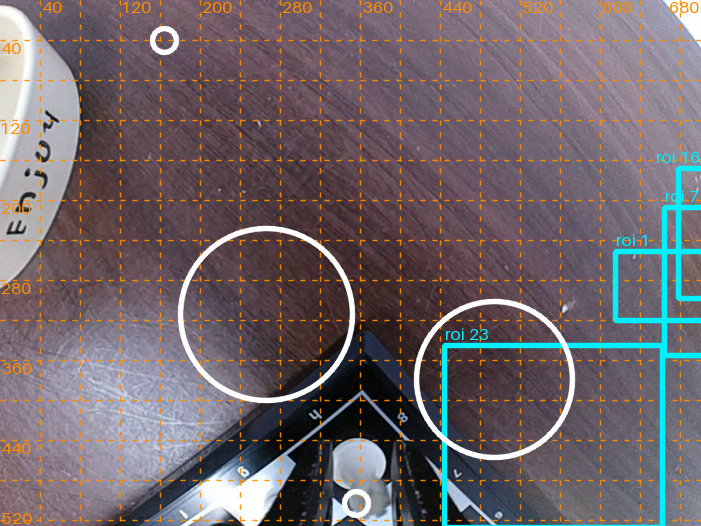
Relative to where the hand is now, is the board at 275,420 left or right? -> Left.
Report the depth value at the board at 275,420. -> 10.7 cm.
